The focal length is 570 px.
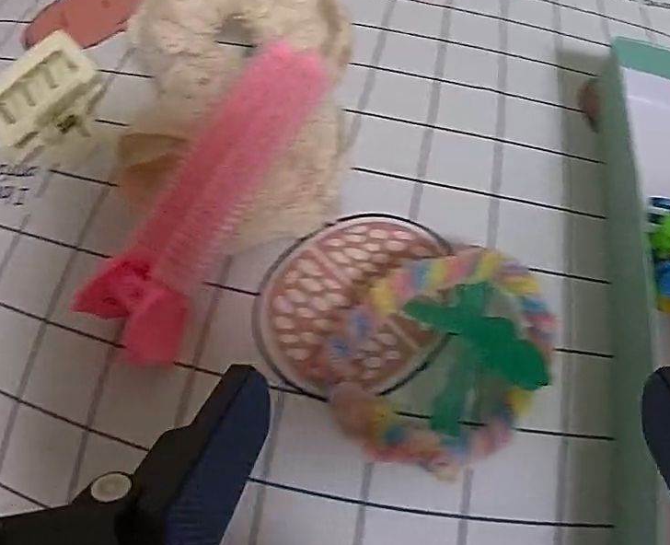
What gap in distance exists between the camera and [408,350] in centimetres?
17.8

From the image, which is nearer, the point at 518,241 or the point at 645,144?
the point at 518,241

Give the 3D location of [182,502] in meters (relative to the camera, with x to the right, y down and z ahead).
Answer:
(-0.024, 0.034, 0.078)

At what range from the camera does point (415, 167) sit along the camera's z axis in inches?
8.42

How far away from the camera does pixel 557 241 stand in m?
0.198

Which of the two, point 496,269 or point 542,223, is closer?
point 496,269

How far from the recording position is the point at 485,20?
0.261 m

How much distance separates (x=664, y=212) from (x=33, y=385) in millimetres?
223

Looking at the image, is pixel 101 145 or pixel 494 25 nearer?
pixel 101 145

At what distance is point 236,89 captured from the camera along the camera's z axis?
16.6 cm

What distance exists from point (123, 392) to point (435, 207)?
0.418ft

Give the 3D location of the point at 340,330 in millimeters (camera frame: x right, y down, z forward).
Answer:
(1, 18, 173)

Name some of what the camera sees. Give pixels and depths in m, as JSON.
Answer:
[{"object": "pink hair roller", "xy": [221, 181], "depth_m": 0.161}, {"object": "cream scrunchie", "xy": [244, 25], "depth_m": 0.204}]

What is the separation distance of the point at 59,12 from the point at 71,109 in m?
0.111

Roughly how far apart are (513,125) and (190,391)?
16.6 cm

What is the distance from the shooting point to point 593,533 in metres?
0.148

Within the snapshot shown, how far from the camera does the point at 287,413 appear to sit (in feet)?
0.553

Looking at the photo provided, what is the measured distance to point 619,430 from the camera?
0.157 metres
